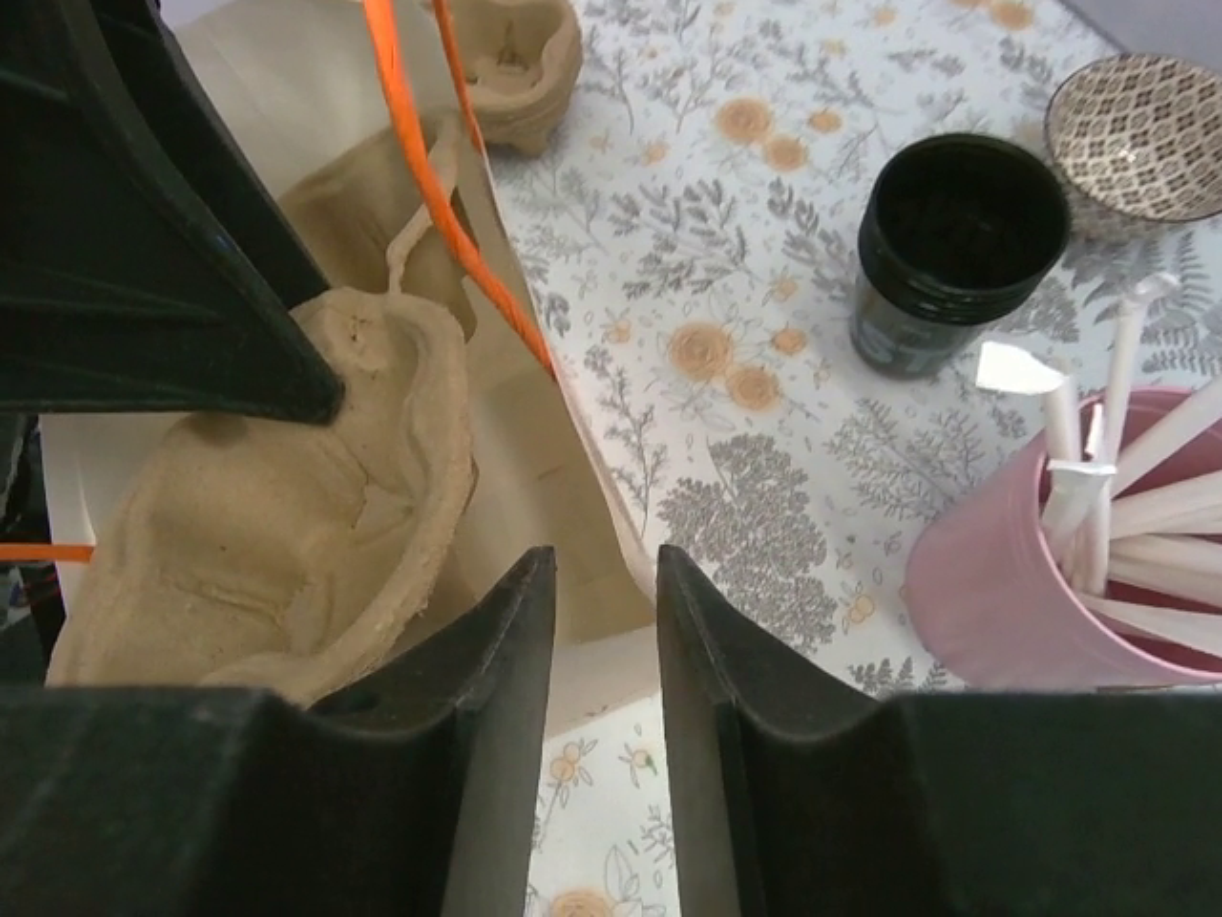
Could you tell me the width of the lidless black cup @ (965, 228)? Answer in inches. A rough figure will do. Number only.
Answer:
3
